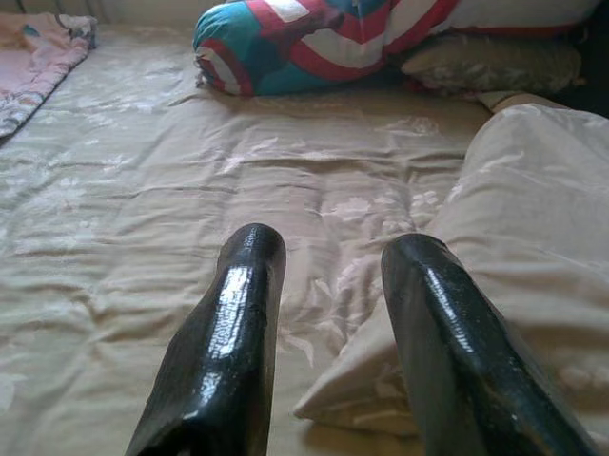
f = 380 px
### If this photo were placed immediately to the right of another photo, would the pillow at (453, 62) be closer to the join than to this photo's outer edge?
No.

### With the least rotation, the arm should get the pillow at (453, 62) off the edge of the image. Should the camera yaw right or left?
Left.

